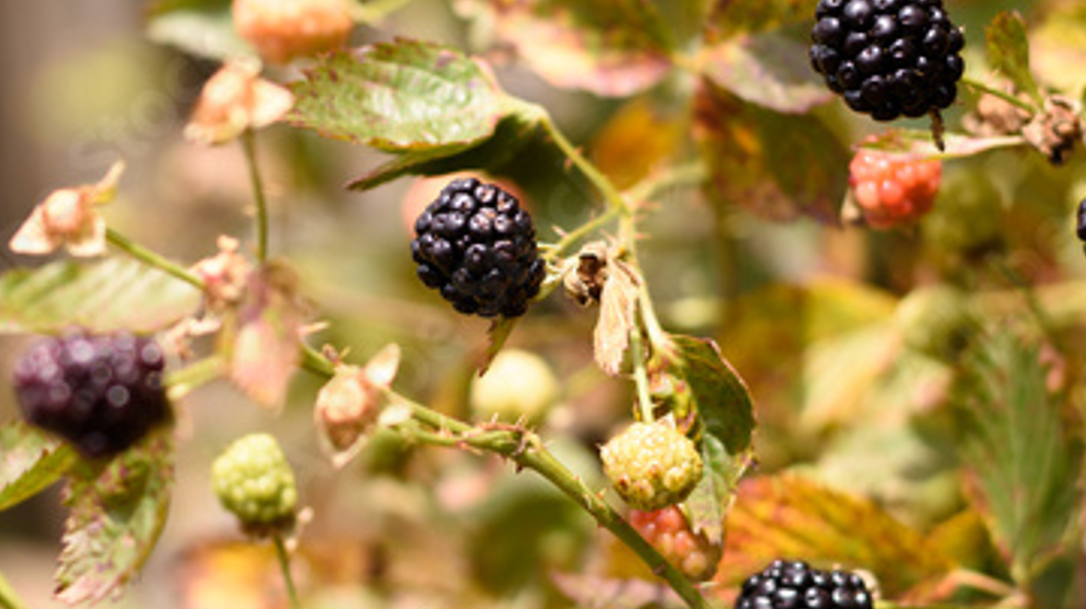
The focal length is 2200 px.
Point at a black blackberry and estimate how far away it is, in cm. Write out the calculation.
Position in the image: (95, 390)
Opposite edges: (13, 381), (167, 399)
Apparent size = sqrt((167 - 13)^2 + (399 - 381)^2) = 155 px
Actual size ≈ 1.9 cm
Distance = focal length * actual size / apparent size = 2200 * 1.9 / 155 = 27.0 cm
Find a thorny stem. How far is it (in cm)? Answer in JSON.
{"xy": [671, 574], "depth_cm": 25.9}
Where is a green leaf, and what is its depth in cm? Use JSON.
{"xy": [76, 299], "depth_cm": 30.0}
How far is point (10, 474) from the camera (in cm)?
27.9
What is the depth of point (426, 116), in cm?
28.6
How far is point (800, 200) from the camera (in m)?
0.307
